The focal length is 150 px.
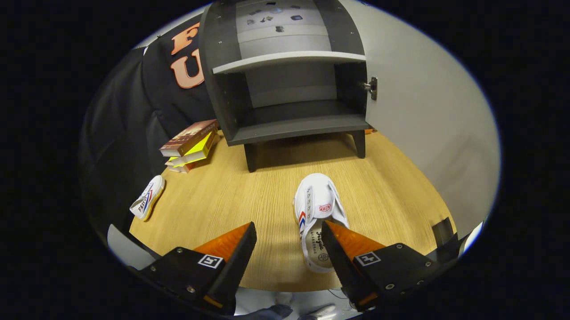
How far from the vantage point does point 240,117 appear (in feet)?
1.322

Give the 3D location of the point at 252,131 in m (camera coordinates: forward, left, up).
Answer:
(0.349, 0.091, 0.098)

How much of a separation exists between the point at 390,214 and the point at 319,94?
1.922 feet

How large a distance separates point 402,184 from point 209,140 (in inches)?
26.92

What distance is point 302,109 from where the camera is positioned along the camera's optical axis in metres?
0.465

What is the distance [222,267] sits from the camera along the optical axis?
0.063 metres

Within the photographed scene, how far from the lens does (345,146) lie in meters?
0.472

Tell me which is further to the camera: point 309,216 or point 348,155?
point 348,155

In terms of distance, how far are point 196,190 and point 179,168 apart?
0.178 metres

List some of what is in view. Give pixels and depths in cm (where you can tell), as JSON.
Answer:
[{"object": "wooden table", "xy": [249, 191], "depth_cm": 35.6}, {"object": "small dark block", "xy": [443, 231]}, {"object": "white canvas shoe", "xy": [318, 213], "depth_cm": 19.4}, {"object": "grey shoe cabinet", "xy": [289, 129], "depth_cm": 33.3}]

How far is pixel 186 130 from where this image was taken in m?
0.531

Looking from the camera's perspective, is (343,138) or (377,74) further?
(343,138)

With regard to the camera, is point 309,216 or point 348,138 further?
point 348,138

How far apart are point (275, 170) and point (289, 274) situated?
30.6 centimetres

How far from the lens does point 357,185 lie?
326 mm

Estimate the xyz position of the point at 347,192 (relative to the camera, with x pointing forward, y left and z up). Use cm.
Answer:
(31.3, -13.3, -7.1)

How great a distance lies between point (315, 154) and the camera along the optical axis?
0.451 m

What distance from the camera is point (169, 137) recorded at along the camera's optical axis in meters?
0.727
